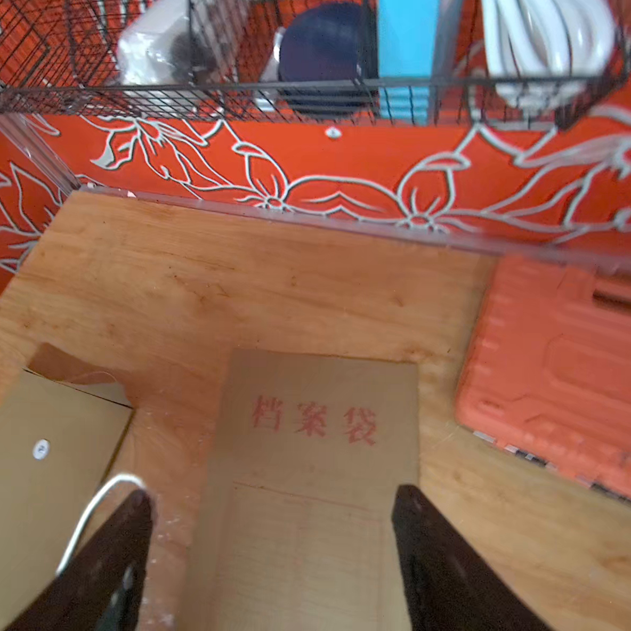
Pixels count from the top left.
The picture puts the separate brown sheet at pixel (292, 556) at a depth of 0.379 m.
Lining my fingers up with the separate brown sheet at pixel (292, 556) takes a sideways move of 0.019 m right.
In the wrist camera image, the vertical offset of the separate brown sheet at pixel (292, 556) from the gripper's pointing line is 0.305 m down.
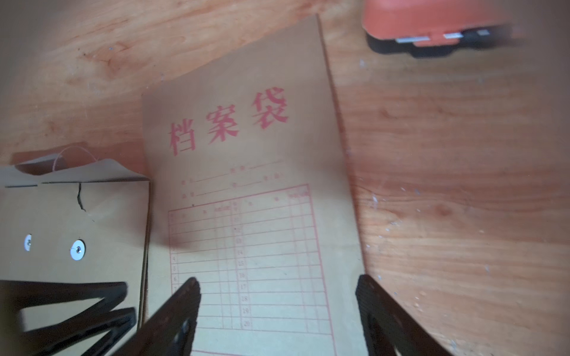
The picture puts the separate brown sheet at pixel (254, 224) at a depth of 0.199 m.
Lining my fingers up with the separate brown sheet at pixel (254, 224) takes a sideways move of 0.026 m left.
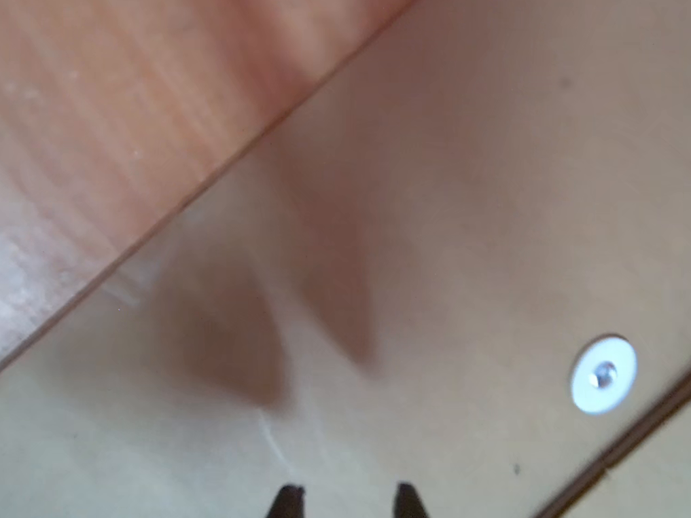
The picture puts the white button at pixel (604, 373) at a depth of 0.142 m.
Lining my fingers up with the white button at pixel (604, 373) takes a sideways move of 0.081 m right.
